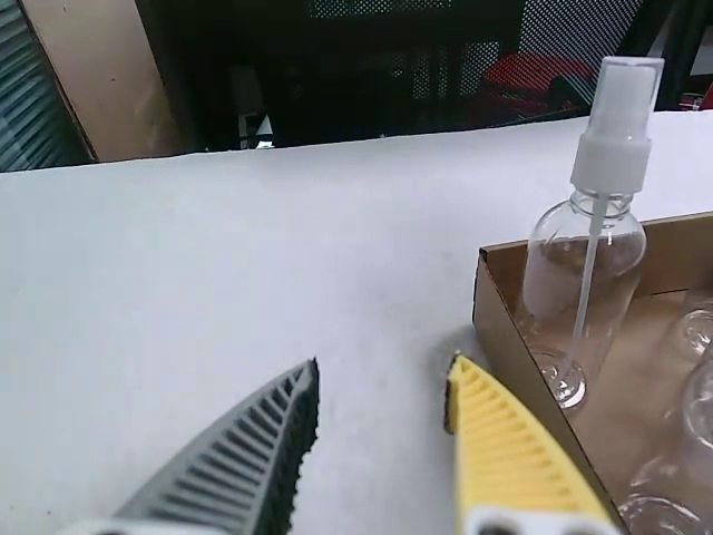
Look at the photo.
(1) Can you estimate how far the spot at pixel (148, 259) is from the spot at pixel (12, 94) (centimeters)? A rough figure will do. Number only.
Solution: 78
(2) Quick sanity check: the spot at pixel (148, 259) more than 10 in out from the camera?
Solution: yes
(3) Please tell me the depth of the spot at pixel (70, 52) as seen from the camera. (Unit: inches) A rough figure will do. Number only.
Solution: 42
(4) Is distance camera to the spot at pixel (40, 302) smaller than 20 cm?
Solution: no
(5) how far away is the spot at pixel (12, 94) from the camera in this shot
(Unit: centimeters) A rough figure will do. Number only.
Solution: 90
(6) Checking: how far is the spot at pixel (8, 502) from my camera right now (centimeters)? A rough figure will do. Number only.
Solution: 23
